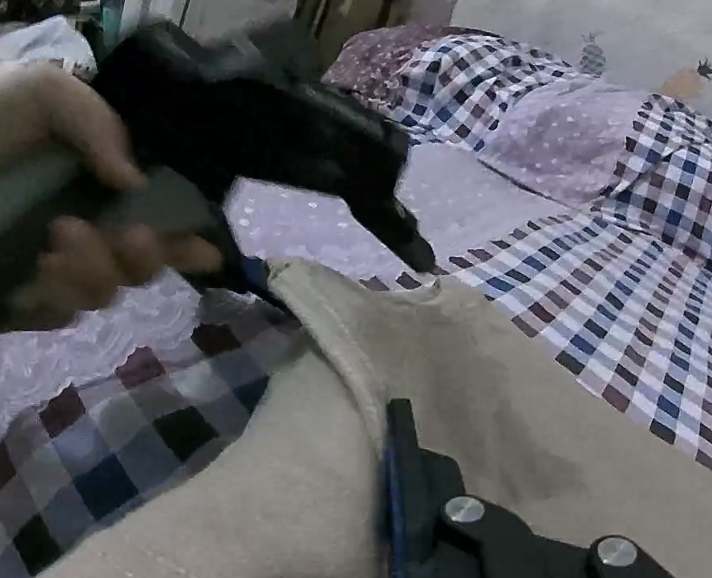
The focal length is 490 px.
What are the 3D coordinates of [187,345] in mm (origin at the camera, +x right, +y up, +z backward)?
(-92, -30, -255)

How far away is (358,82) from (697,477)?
880 mm

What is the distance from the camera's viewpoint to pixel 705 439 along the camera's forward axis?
32.6 centimetres

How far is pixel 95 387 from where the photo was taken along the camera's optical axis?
0.216m

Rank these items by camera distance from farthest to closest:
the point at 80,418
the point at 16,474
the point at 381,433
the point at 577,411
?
the point at 577,411, the point at 80,418, the point at 16,474, the point at 381,433

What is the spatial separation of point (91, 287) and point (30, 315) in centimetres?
2.3

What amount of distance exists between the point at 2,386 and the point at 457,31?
3.856 feet

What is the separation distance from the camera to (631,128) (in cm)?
72.6

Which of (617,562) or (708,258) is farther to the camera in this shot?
(708,258)

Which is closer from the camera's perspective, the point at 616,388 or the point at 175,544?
the point at 175,544

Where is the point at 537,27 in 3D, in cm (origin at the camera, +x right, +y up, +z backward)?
(51.9, 75.6, -120.3)

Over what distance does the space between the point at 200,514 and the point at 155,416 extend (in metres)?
0.147

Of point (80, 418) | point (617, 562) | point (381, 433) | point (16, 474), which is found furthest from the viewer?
point (80, 418)

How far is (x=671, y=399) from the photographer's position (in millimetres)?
367

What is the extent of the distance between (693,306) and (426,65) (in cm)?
64.5

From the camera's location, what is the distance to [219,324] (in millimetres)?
274

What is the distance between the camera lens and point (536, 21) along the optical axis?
3.929 feet

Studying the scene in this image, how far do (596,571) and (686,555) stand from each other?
24.4 centimetres

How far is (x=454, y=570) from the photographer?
0.232ft

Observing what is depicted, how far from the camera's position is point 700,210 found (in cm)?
67.3

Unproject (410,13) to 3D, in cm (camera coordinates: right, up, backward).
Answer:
(17.0, 90.0, -141.4)

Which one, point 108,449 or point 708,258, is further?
point 708,258

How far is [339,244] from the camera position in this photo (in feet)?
1.364
